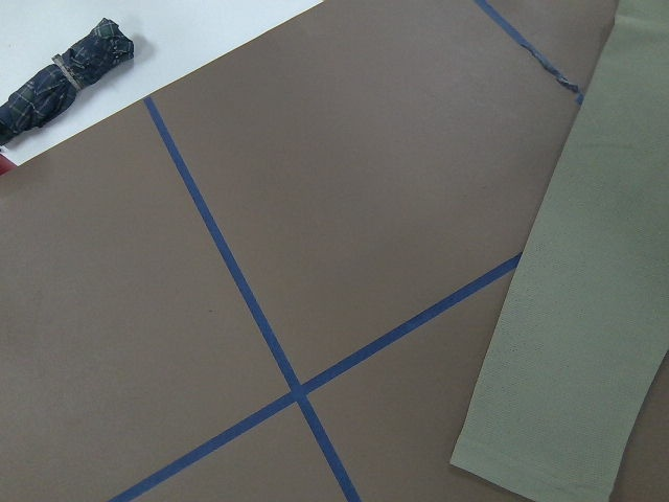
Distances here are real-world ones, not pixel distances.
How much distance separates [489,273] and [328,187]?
184 millimetres

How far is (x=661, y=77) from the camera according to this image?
50.8cm

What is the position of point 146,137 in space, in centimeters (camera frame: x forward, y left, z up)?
(56.4, 21.8, 13.5)

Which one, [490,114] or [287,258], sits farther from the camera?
[490,114]

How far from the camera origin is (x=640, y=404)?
0.401 metres

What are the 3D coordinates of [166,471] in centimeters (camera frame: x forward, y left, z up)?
(42.8, 14.8, -19.2)

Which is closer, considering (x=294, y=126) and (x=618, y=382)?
(x=618, y=382)

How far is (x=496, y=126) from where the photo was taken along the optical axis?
512 mm

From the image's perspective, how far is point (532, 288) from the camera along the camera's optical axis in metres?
0.446

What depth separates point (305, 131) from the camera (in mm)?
540

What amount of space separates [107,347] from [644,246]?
1.704ft

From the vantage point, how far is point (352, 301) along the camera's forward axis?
463 millimetres

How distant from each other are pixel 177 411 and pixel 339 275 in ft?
0.640

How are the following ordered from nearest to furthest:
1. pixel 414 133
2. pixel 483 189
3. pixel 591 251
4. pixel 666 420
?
pixel 666 420 < pixel 591 251 < pixel 483 189 < pixel 414 133

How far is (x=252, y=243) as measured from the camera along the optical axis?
49.8cm

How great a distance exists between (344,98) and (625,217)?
0.313 m

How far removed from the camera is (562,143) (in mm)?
496

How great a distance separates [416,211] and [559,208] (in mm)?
137

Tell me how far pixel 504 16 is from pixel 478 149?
18.3cm

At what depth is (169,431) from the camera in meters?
0.440

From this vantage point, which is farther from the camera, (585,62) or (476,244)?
(585,62)

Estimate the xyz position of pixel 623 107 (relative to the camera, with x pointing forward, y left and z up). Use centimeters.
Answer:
(50.1, -29.8, 15.2)

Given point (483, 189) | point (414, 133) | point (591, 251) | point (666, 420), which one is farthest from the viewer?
point (414, 133)
